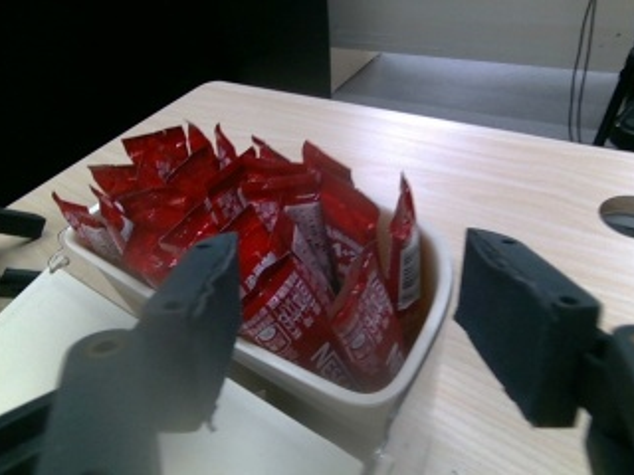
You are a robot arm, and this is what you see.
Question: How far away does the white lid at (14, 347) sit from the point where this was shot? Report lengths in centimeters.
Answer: Around 16.9 centimeters.

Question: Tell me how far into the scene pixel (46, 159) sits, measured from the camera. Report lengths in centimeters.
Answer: That's 122.9 centimeters.

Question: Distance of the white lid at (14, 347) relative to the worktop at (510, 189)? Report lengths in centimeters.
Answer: It's about 35.7 centimeters.

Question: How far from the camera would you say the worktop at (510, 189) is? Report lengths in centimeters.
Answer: Approximately 36.7 centimeters.

